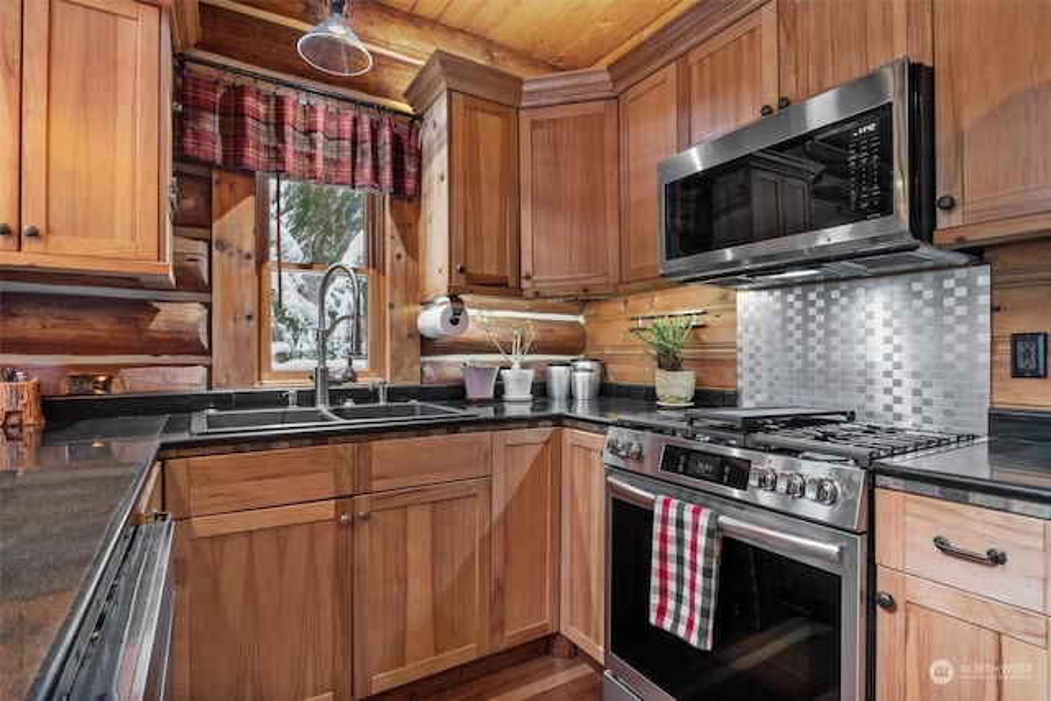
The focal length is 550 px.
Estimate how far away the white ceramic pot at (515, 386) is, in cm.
261.7
